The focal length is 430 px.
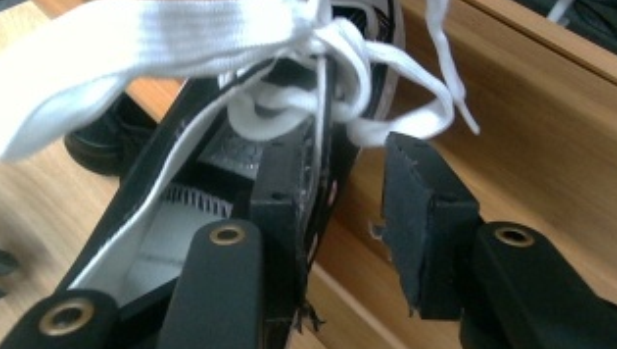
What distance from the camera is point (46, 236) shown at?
0.36 meters

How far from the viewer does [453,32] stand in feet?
0.87

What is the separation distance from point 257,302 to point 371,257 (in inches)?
4.83

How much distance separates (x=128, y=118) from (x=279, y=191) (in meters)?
0.23

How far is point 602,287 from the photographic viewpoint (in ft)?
0.59

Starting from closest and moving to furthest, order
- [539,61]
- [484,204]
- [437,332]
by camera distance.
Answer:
[437,332]
[484,204]
[539,61]

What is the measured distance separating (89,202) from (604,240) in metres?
0.38

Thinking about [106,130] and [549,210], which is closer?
[549,210]

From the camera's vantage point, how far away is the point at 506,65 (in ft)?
0.82

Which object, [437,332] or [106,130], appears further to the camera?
[106,130]

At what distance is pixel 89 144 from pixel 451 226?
34.6 centimetres

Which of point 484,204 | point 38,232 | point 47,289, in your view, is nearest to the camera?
point 484,204

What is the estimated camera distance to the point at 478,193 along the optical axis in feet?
0.66

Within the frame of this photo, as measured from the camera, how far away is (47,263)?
1.148 feet

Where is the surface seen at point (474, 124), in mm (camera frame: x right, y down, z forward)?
(85, -26, 217)

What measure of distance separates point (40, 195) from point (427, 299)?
40.0cm

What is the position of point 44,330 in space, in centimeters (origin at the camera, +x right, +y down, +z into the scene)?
(-3.4, 2.0, 5.5)

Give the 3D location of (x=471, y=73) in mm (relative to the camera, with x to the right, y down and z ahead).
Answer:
(95, -59, 246)

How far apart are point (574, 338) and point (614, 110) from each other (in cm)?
23.8

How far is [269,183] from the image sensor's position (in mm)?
82

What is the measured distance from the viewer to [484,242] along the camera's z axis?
6.9 centimetres

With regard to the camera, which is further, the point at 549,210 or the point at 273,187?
the point at 549,210

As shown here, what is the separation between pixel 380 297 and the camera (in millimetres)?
167
